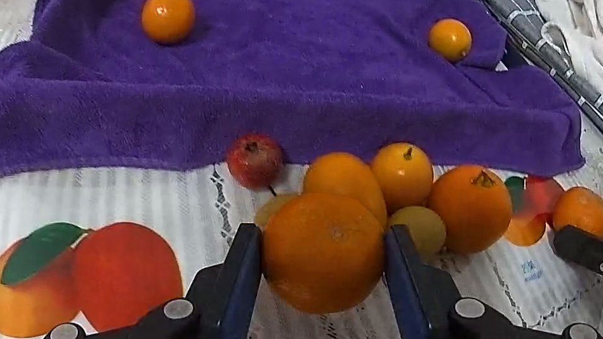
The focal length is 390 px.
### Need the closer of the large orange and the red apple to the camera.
large orange

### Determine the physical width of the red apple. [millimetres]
24

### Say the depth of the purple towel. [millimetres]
221

